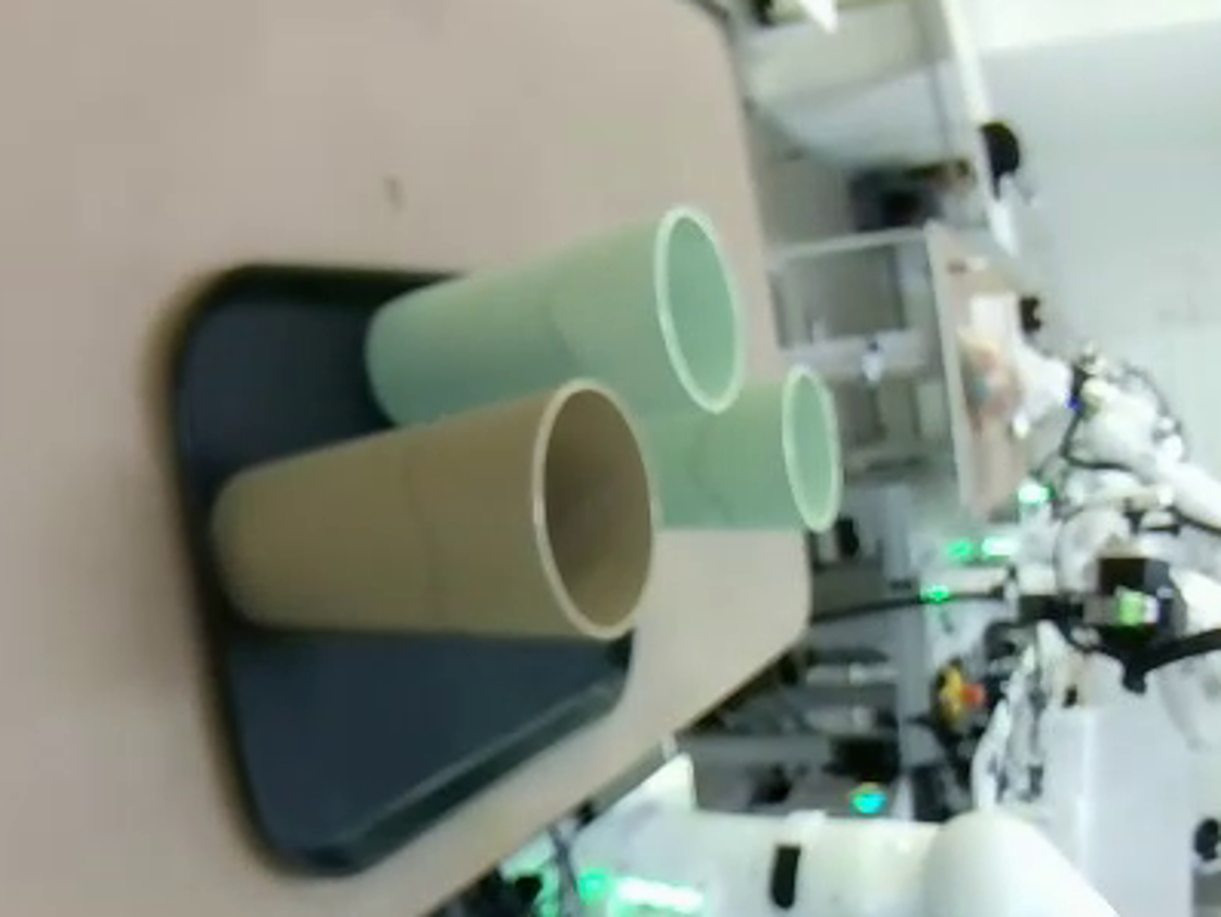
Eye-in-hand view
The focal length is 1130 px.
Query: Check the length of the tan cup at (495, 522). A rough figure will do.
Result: Around 17 cm, longest side.
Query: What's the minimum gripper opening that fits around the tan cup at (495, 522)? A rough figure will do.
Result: Close to 7 cm.
